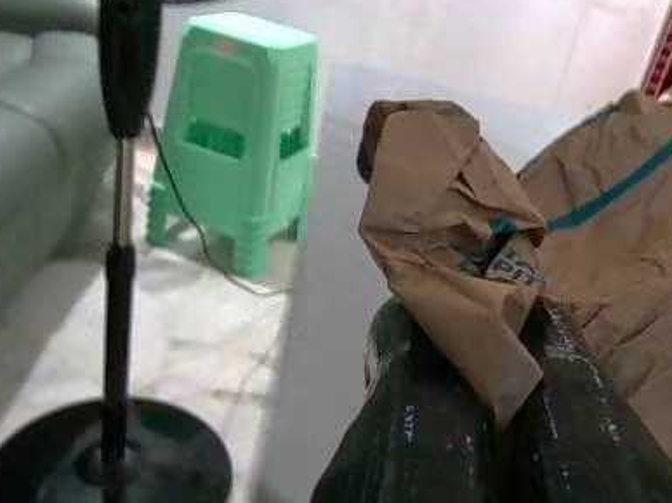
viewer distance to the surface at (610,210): 4.7 inches
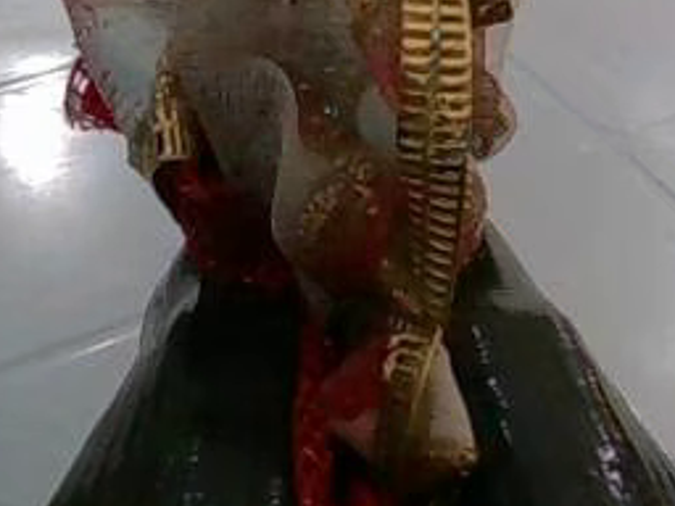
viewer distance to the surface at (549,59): 14.1 inches
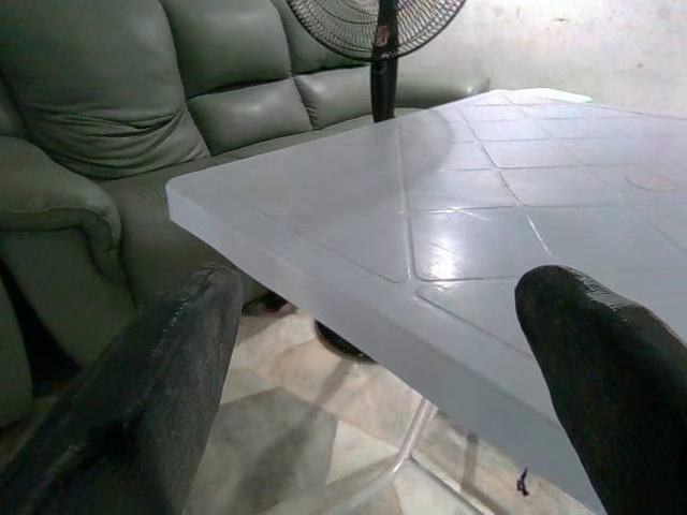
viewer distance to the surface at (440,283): 11.7 inches
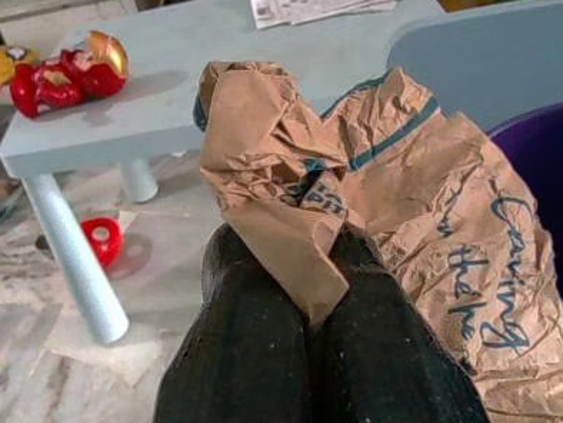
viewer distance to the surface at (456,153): 4.8 inches
